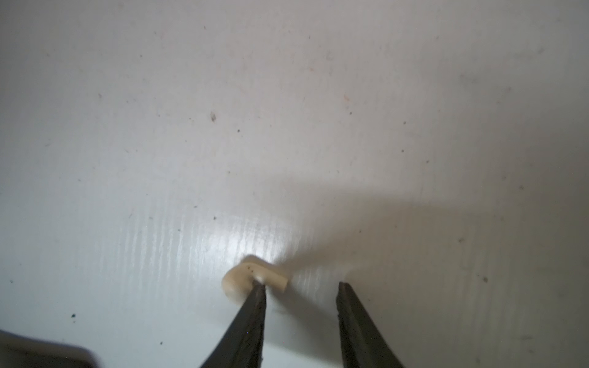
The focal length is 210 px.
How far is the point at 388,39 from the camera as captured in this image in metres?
0.09

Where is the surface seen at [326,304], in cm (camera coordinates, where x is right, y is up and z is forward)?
(1.2, -5.8, 10.1)

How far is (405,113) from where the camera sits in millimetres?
91

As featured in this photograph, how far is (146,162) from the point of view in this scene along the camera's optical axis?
0.11m

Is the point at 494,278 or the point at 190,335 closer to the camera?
the point at 494,278

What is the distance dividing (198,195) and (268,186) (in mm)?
39

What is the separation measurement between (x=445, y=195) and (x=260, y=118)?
3.53 inches

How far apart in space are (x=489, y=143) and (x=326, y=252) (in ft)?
0.27

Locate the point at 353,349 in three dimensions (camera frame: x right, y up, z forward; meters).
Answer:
(0.018, -0.055, 0.071)

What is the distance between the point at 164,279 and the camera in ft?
0.37

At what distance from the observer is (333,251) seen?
10.0 centimetres

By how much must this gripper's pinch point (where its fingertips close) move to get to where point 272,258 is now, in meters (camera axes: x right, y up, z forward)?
(-0.014, 0.012, 0.010)

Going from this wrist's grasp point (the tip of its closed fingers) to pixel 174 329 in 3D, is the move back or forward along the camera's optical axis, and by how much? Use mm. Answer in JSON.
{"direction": "forward", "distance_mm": 20}

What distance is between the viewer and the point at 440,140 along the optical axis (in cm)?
8.9

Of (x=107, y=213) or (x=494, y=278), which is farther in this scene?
(x=107, y=213)

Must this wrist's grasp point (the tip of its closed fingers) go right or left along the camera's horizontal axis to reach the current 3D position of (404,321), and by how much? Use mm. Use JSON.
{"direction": "right", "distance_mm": 48}

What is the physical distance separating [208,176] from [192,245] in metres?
0.04

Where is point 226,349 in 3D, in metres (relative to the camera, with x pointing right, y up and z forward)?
(-0.022, -0.046, 0.059)

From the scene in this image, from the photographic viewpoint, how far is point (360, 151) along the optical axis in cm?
9.4

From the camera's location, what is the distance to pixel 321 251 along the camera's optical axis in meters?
0.10

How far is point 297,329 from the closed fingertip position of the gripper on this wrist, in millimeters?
24

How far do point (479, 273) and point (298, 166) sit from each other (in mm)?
90

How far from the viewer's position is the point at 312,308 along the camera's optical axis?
0.337 ft

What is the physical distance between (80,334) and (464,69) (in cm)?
24.3

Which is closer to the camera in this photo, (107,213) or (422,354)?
(422,354)
